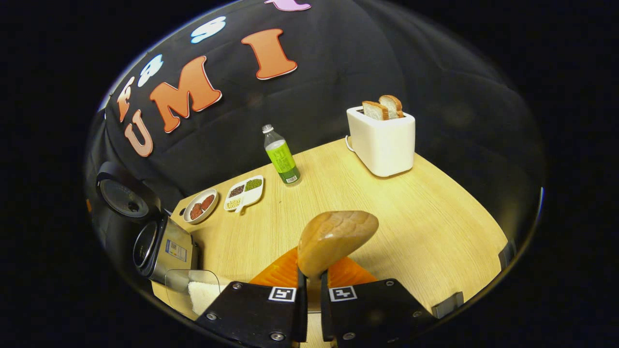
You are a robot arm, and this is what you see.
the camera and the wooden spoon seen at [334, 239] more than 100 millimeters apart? No.
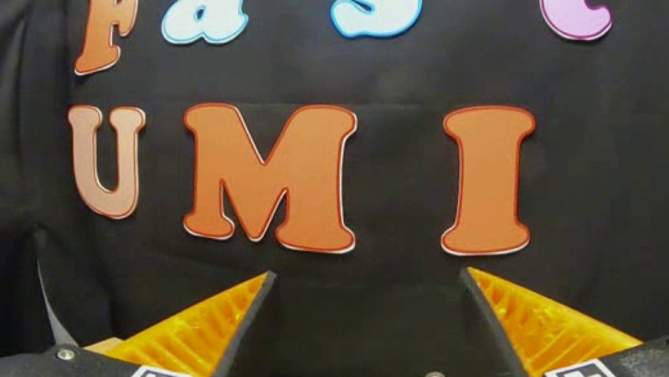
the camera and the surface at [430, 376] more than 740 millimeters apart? No.
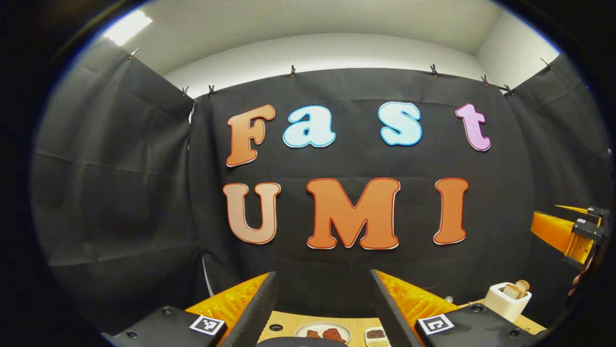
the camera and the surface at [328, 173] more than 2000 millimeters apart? No.
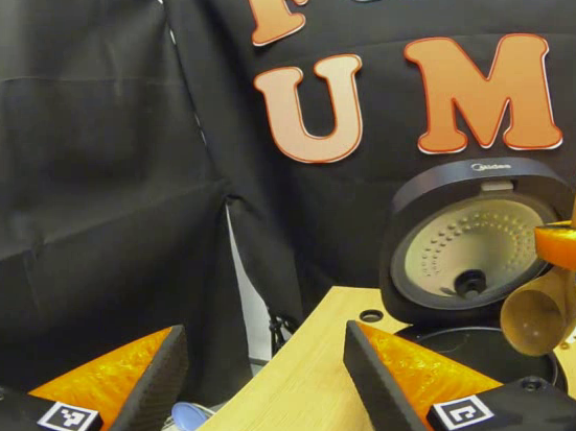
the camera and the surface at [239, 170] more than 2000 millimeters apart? No.
